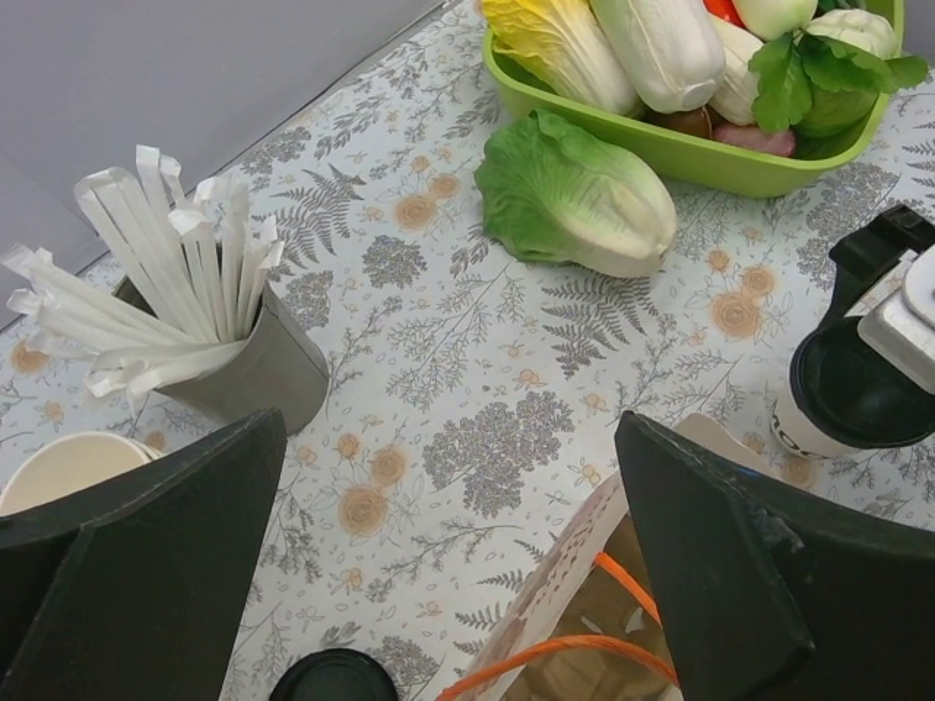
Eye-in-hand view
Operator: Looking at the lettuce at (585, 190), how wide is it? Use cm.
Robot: ~11.1 centimeters
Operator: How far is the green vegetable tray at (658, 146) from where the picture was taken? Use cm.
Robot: ~50.2 centimeters
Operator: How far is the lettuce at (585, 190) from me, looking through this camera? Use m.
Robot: ~0.464 meters
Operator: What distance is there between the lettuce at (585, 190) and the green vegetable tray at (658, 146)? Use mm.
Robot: ~97 millimeters
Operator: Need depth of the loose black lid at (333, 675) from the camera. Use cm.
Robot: ~40.7 centimeters
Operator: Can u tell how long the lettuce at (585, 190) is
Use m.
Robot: ~0.175 meters
